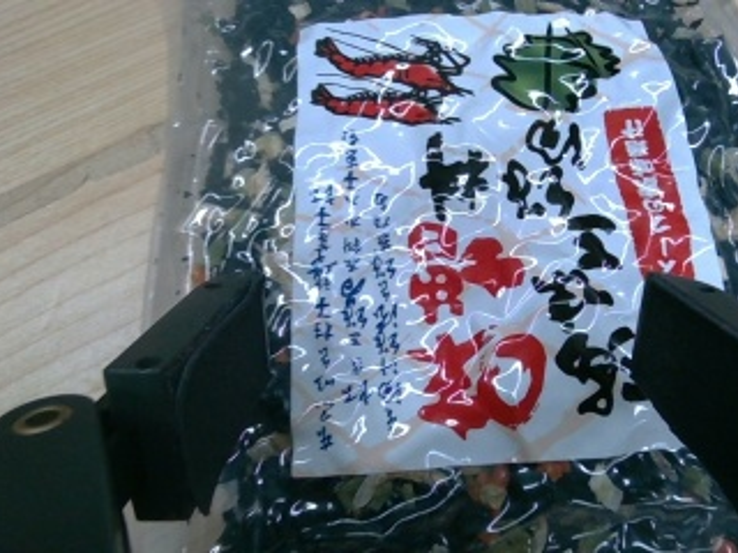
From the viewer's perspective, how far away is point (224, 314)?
0.257 ft

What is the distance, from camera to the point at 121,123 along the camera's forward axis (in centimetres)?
15.2

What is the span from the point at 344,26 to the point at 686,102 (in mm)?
94

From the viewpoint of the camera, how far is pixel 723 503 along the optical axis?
0.098 metres

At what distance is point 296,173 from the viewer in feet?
0.412

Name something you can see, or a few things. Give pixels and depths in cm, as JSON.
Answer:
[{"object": "white printed label", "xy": [480, 243], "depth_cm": 11.6}]

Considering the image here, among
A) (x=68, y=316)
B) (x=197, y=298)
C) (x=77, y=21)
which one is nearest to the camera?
(x=197, y=298)

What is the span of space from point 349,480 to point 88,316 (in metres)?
0.081

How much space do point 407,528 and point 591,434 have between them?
4.3 centimetres

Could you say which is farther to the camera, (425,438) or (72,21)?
(72,21)

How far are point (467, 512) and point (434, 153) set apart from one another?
83 millimetres

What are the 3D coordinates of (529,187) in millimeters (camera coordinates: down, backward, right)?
(-22, -119, 39)

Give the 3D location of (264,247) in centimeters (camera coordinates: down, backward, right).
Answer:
(-0.7, -12.0, -2.5)

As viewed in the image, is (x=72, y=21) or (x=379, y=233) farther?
(x=72, y=21)

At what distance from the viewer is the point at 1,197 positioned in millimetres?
146

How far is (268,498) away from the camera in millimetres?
104

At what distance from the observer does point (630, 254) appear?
0.367 feet

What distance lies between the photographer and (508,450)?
0.102 meters
